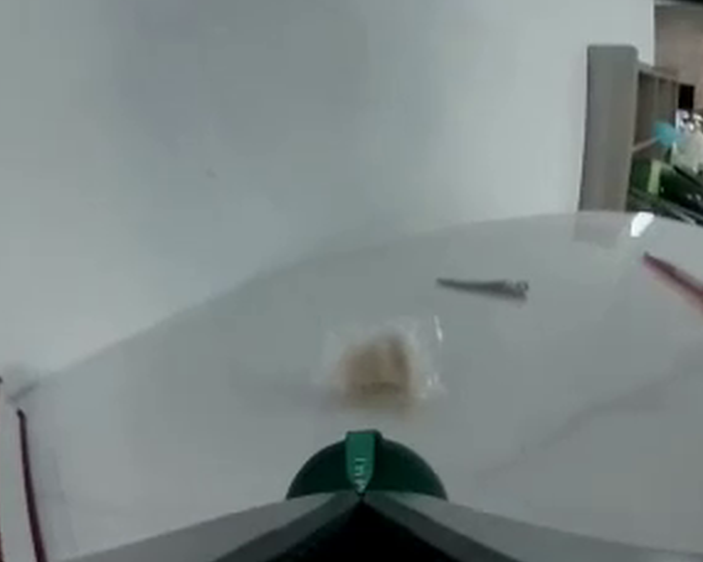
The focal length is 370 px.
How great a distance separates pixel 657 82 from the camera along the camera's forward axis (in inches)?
35.64

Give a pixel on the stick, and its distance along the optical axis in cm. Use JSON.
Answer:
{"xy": [484, 287], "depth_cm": 35.0}

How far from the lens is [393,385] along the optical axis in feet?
0.811

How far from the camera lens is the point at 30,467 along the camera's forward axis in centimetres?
20.8

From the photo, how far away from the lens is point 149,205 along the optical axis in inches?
12.92

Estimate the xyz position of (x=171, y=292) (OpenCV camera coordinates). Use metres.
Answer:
(-0.186, 0.010, 0.364)

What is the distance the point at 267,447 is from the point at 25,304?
0.262m

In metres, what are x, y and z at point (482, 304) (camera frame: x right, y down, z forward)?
(0.118, 0.020, 0.324)

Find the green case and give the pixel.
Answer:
[363,469]

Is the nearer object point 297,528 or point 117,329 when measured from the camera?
point 297,528

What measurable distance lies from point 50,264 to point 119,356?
106 millimetres

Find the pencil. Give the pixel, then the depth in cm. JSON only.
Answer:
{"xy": [684, 282], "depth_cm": 30.9}

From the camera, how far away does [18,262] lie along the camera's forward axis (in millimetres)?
263

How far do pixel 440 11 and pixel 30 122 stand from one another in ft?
1.720

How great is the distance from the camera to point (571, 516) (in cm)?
15.0

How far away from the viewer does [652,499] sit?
0.476ft

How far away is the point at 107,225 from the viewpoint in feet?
1.008

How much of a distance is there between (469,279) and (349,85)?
27.3cm

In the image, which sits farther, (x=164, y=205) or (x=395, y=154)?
(x=395, y=154)

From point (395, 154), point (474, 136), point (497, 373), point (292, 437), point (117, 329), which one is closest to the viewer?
point (292, 437)
